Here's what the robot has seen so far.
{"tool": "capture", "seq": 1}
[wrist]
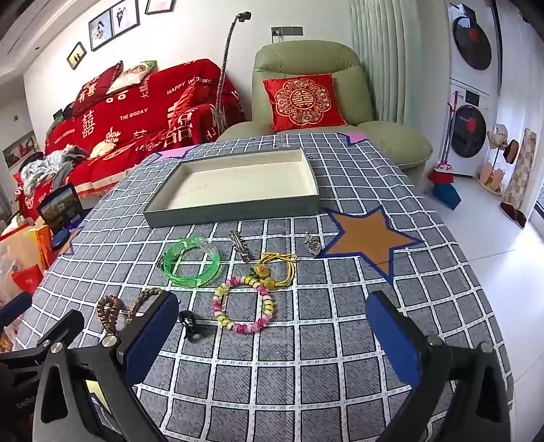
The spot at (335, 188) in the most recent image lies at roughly 392 mm from the camera.
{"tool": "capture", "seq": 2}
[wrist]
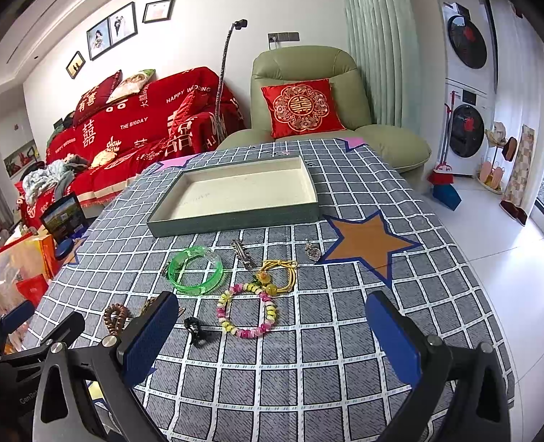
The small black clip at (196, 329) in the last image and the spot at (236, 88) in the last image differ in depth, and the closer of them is the small black clip at (196, 329) in the last image.
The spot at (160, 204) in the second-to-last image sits 385 mm from the camera.
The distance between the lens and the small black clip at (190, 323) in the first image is 202 mm.
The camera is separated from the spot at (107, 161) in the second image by 1421 mm.
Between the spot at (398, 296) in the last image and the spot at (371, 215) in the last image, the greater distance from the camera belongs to the spot at (371, 215) in the last image.
